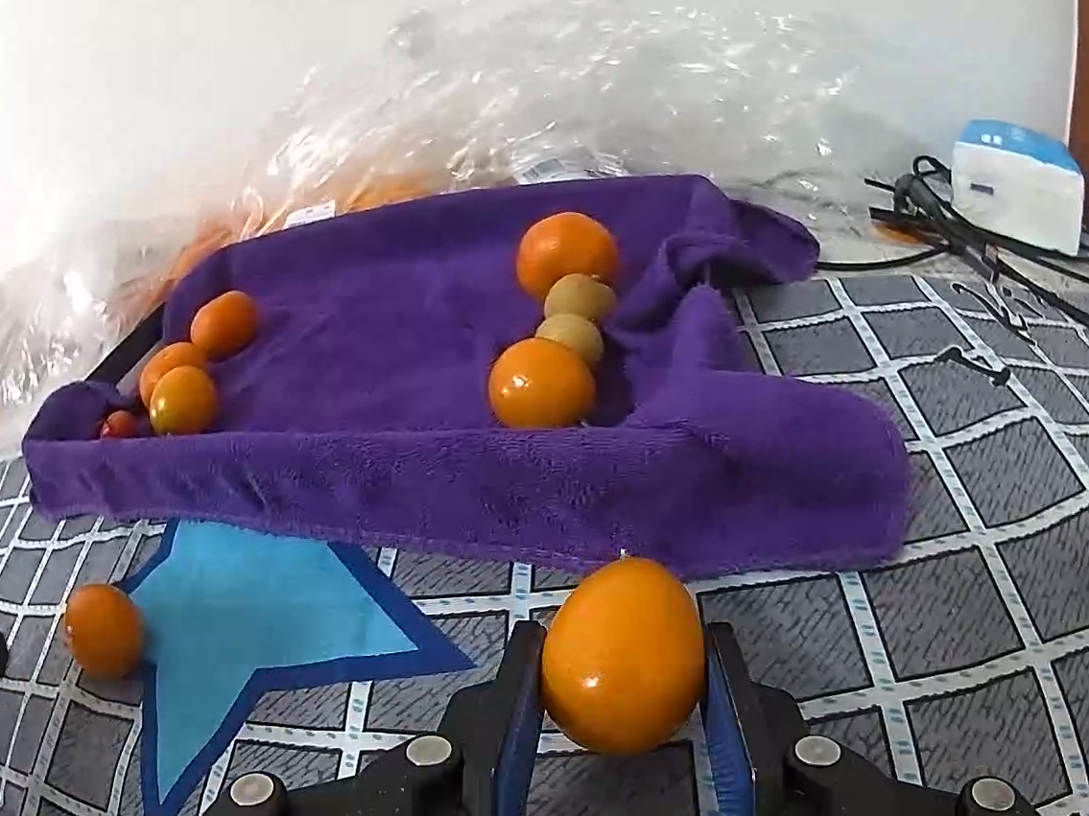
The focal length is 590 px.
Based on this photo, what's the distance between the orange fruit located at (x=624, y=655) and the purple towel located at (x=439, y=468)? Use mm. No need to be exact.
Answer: 72 millimetres
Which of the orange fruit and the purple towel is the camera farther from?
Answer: the purple towel
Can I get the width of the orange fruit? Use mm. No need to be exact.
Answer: 30 millimetres
